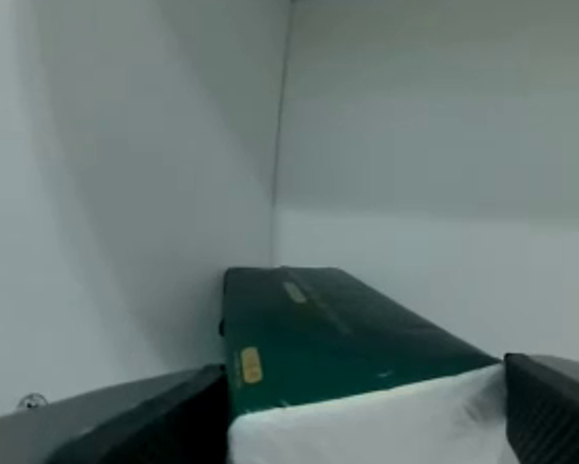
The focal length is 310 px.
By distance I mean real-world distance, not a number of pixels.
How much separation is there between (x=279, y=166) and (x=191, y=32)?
11.6 cm

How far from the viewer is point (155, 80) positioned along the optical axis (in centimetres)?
14.8

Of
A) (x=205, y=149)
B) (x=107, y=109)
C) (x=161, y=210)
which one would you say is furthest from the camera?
(x=205, y=149)

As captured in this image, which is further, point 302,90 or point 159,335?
point 302,90

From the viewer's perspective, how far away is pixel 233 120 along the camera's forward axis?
0.199 m

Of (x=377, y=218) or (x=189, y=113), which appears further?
(x=377, y=218)

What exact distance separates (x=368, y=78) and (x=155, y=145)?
0.485 feet

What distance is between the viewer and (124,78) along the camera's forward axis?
13.3 centimetres

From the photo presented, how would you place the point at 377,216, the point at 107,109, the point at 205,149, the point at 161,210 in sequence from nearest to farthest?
the point at 107,109, the point at 161,210, the point at 205,149, the point at 377,216

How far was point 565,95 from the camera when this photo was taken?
0.139m

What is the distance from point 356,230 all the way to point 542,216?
0.127 m

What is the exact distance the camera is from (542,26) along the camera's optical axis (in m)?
0.138

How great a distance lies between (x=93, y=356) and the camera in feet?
0.432

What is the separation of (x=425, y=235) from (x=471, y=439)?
145 millimetres

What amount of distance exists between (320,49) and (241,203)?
133 millimetres

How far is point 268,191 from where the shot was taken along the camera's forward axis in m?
0.240

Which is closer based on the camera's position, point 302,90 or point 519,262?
point 519,262

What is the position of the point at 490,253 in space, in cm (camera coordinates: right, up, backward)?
(12.7, -1.7, -17.6)

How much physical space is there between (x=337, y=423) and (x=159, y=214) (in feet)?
0.436

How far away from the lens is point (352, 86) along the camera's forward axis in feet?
0.691

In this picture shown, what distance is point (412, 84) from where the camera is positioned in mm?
189

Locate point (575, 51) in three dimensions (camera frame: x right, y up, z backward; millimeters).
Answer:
(180, 118, -130)

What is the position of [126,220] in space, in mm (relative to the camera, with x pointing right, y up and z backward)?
(-76, 4, -145)
